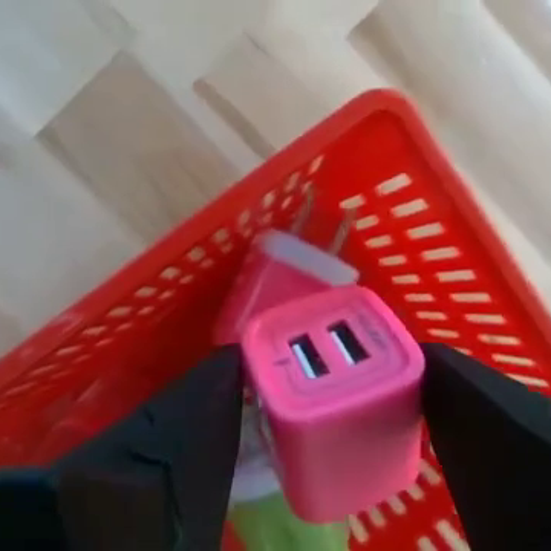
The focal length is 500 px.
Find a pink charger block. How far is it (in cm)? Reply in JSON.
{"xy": [332, 351], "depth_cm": 10.0}
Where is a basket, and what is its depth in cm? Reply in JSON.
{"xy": [124, 342], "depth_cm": 14.7}
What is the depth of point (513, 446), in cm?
7.0
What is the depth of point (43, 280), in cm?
14.8
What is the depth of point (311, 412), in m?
0.090
